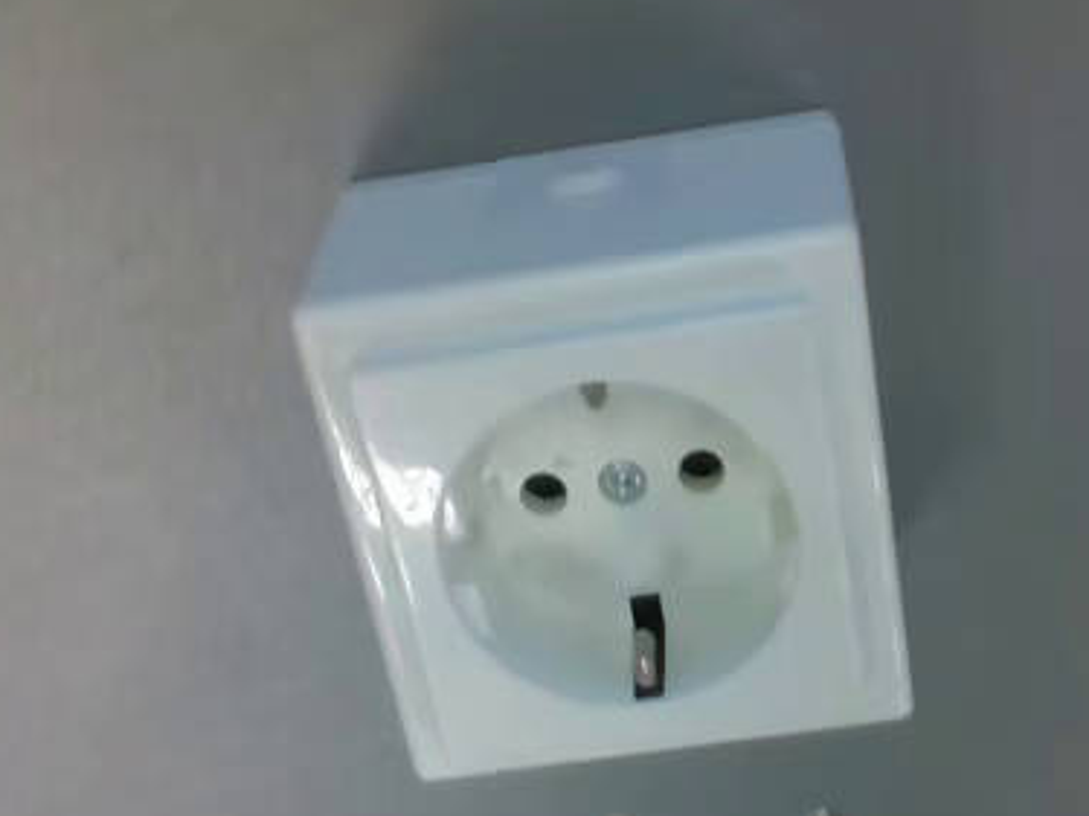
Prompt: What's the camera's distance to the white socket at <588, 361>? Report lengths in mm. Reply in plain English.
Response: The camera is separated from the white socket at <588, 361> by 182 mm.

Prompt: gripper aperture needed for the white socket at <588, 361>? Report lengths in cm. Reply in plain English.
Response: The true width of the white socket at <588, 361> is 5.8 cm.

